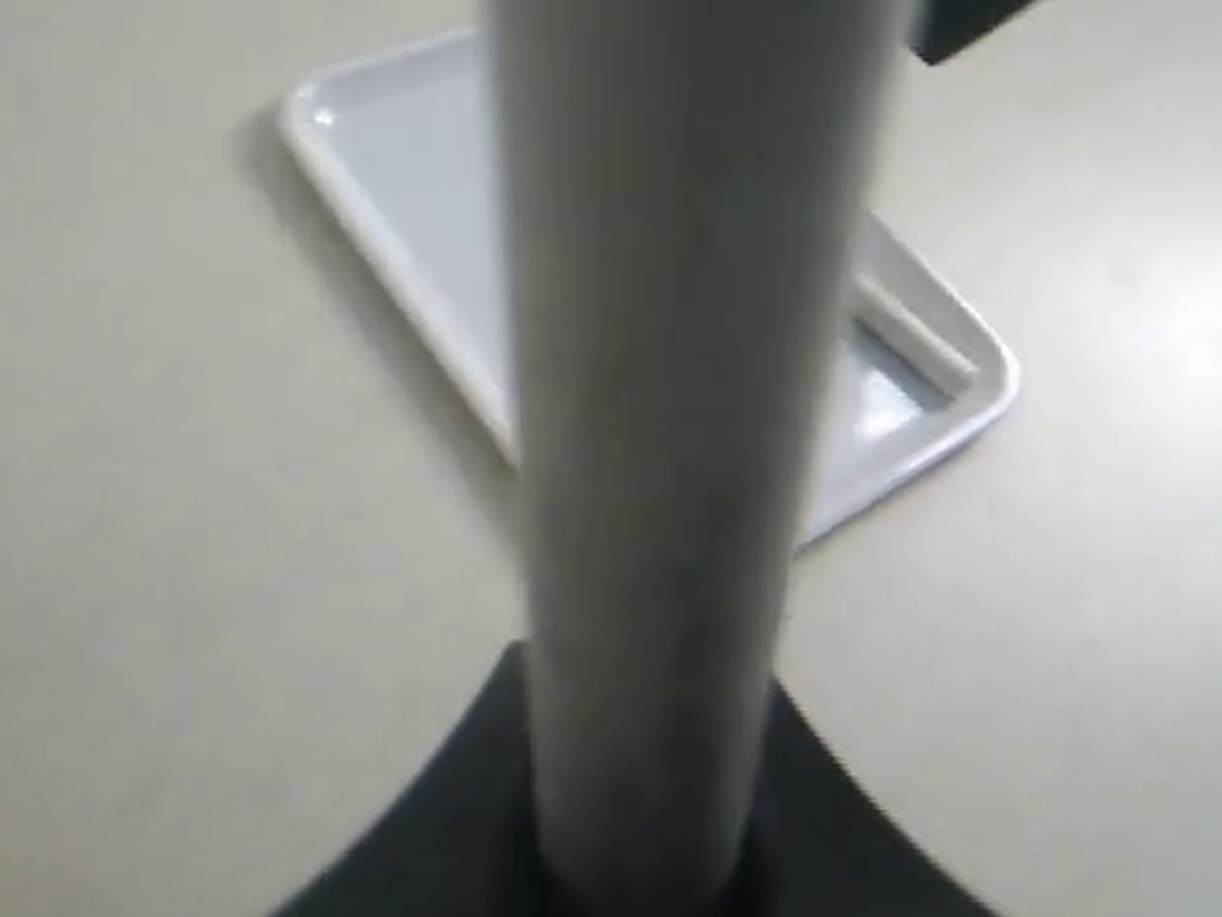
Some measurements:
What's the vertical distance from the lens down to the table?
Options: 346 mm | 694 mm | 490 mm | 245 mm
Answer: 346 mm
